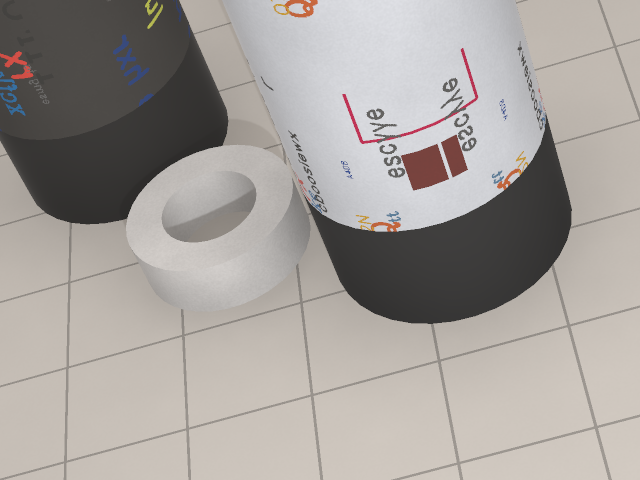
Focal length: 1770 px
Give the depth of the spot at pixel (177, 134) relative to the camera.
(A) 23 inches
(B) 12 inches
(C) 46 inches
(A)
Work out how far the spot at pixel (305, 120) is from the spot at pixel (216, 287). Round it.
4 inches
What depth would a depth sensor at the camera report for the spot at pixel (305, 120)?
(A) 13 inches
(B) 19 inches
(B)
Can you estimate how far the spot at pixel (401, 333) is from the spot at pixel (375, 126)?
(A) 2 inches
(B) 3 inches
(B)
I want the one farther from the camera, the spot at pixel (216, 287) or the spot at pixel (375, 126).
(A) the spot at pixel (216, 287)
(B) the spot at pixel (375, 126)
(A)
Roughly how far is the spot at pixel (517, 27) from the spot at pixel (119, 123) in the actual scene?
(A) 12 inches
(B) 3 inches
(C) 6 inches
(C)
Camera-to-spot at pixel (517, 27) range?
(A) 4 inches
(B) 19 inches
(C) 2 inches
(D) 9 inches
(B)
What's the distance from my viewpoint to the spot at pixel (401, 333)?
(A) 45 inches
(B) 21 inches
(B)
